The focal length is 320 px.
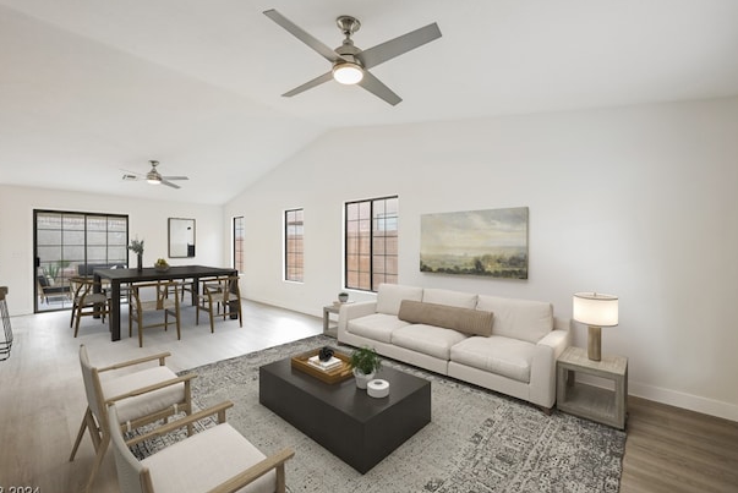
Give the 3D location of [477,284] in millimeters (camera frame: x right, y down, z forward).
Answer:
(1367, 476, 4080)

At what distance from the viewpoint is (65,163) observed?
5185 millimetres

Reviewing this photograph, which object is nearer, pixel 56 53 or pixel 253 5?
pixel 253 5

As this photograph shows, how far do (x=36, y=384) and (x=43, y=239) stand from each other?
4812 millimetres

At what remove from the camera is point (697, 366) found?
9.31 ft

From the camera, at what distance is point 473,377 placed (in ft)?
10.2

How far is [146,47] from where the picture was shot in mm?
2847

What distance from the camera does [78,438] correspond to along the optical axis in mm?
2028

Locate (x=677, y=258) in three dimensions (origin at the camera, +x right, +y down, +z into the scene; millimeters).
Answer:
(2727, 107, 2901)

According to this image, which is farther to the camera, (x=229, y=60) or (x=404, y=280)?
(x=404, y=280)

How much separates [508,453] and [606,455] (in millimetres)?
649

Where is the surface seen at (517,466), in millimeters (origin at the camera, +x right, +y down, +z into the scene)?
(951, 1418, 2092)

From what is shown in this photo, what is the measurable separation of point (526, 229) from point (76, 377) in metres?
5.10

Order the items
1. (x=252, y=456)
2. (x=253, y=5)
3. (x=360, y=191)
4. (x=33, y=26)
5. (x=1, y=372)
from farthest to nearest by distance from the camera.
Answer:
(x=360, y=191), (x=1, y=372), (x=33, y=26), (x=253, y=5), (x=252, y=456)

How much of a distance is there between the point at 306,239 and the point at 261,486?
5.04 m

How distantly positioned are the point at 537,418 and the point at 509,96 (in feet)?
9.62

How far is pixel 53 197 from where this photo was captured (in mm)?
6283

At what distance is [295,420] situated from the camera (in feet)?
8.09

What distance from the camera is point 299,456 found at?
215 centimetres

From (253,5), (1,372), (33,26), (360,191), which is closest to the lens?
(253,5)

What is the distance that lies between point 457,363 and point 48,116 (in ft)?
18.5

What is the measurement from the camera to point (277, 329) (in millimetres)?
5154

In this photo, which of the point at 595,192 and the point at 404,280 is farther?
the point at 404,280
